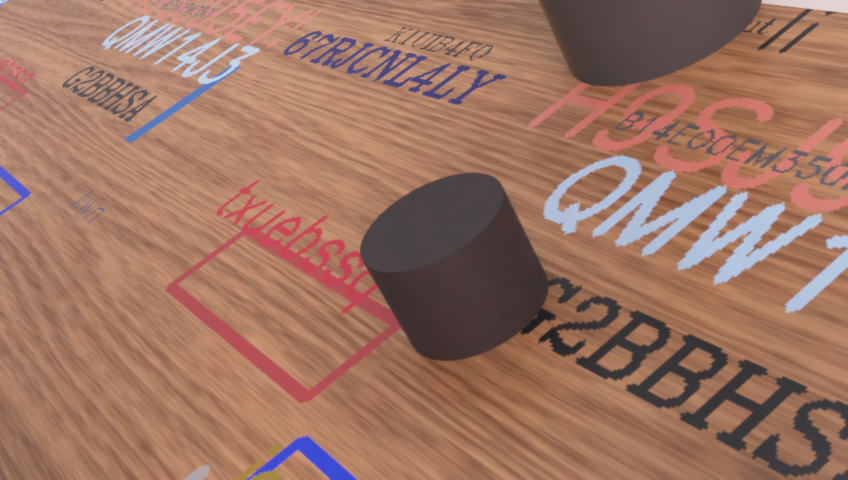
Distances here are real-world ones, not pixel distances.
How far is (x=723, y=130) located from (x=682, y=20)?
0.142ft

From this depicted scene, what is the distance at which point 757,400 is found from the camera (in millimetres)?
234

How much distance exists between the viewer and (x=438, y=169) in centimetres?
36.7

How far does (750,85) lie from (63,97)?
376 mm

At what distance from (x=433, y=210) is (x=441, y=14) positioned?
0.632 ft

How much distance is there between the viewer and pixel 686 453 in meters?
0.231

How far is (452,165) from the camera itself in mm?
365

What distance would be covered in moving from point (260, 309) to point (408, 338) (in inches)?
2.59

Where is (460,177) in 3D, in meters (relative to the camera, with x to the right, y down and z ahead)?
(0.009, -0.015, 0.297)

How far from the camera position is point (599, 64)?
358 mm

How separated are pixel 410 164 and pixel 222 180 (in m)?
0.085

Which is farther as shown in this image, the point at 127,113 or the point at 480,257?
the point at 127,113

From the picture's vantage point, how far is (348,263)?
34.5cm

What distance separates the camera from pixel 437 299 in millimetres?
277

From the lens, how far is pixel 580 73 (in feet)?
1.207

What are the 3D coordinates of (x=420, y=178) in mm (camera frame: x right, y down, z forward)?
(-1, -18, 367)

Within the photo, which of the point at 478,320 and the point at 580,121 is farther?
the point at 580,121

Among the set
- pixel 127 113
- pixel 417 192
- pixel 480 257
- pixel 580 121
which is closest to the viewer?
pixel 480 257

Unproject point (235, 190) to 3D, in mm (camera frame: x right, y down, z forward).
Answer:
(-63, -16, 420)

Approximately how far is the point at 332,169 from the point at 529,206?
93mm

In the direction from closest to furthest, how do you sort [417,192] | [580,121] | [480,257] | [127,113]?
[480,257] → [417,192] → [580,121] → [127,113]

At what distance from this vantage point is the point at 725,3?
1.136 ft

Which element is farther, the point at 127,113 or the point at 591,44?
the point at 127,113
